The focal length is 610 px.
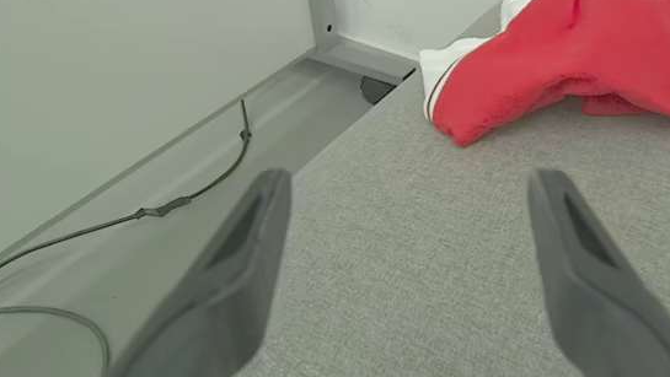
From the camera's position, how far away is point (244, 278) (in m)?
0.086

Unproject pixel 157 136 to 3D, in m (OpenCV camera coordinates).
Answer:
(-0.235, -0.071, 0.832)

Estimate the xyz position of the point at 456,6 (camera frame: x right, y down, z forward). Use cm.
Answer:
(17.4, -26.2, 83.9)

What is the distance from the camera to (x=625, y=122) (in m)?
0.347

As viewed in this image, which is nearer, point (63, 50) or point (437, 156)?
point (437, 156)

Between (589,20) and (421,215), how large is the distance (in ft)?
0.501

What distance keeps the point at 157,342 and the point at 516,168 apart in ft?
0.959

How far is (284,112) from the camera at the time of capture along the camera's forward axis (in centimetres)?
102.4

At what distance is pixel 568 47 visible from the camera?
33.1 centimetres

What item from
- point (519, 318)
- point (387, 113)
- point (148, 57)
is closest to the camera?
point (519, 318)

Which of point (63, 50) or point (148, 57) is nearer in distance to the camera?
point (63, 50)

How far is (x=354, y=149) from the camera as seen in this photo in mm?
395

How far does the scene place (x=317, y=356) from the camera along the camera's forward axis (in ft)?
0.975

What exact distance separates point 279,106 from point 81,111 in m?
0.361

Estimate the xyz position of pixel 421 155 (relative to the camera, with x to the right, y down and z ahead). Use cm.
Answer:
(5.3, -2.0, 36.8)

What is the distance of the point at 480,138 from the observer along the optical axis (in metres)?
0.360

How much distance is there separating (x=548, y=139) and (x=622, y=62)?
2.43 inches

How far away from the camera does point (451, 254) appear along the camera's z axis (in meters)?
0.310

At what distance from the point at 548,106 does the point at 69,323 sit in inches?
25.14

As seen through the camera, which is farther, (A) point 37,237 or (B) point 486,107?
(A) point 37,237

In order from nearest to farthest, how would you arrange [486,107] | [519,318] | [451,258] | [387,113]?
1. [519,318]
2. [451,258]
3. [486,107]
4. [387,113]

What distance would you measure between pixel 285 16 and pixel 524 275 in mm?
717

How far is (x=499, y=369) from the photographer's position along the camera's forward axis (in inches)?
10.52
